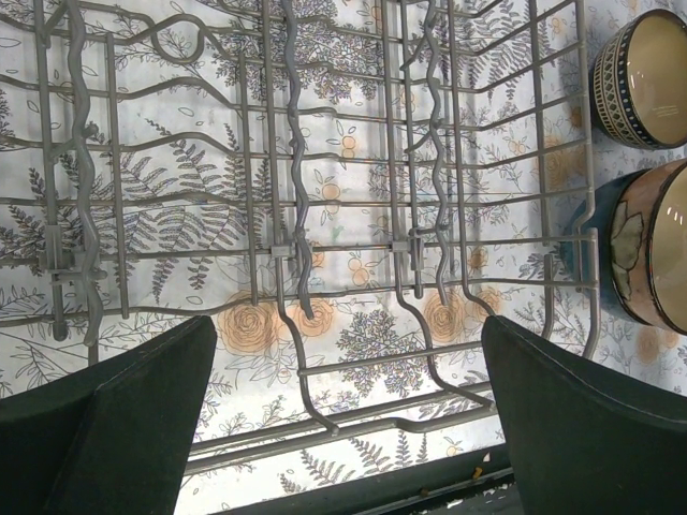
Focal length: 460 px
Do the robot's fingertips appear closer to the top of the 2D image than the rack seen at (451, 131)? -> no
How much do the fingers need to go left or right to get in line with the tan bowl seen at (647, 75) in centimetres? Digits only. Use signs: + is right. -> +26.2
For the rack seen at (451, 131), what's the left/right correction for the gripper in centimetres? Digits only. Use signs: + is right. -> +7.3
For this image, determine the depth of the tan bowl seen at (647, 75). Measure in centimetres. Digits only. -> 40.9
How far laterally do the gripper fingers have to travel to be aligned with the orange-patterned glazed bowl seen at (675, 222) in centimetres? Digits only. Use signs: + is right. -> +25.4
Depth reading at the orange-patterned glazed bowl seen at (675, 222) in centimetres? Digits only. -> 36.2
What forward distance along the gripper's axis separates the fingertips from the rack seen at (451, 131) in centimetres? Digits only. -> 22.1
